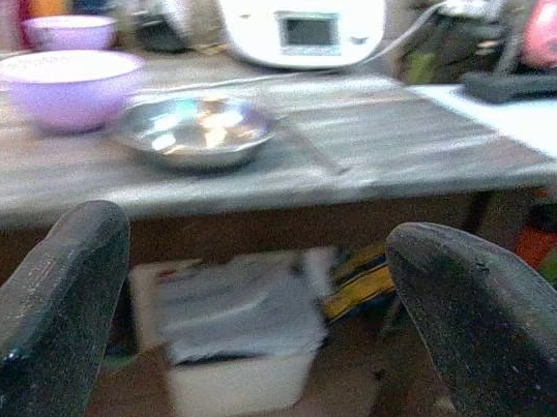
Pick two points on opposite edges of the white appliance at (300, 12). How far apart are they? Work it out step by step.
True size ≈ 27.8 cm
Edges: (222, 12), (383, 12)
Size in pixels = 383 − 222 = 161 px
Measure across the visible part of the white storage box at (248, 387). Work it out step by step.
True size ≈ 28.2 cm
Edges: (170, 395), (304, 383)
Size in pixels = √((304 − 170)² + (395 − 383)²) = 135 px
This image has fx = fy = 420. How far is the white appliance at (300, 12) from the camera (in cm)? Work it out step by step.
Depth = focal length × true size ÷ size in pixels = 420 × 27.8 ÷ 161 = 72.5 cm
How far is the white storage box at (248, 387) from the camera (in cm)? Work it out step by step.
Depth = focal length × true size ÷ size in pixels = 420 × 28.2 ÷ 135 = 87.7 cm
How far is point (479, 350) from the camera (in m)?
0.070
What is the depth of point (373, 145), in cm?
44.4
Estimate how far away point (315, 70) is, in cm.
71.9
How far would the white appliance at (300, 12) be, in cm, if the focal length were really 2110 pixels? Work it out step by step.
Depth = focal length × true size ÷ size in pixels = 2110 × 27.8 ÷ 161 = 364.3 cm
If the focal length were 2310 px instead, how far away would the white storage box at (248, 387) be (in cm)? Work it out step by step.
Depth = focal length × true size ÷ size in pixels = 2310 × 28.2 ÷ 135 = 482.5 cm
